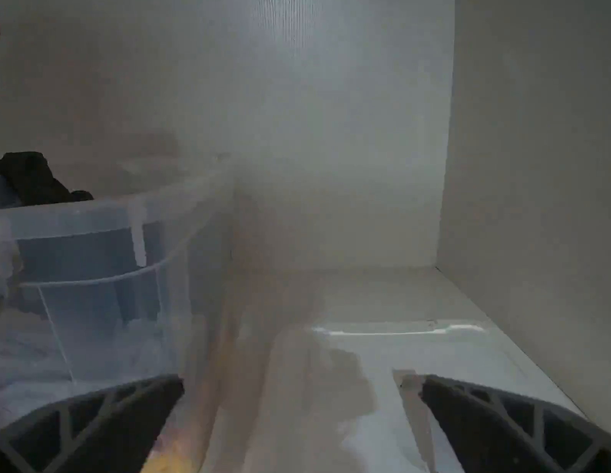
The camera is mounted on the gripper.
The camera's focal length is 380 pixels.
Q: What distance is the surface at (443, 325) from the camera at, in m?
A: 0.469 m.
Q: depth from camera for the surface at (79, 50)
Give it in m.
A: The depth is 0.601 m.
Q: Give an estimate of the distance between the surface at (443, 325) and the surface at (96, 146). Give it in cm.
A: 64.1 cm or so.
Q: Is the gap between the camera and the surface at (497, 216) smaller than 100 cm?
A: yes
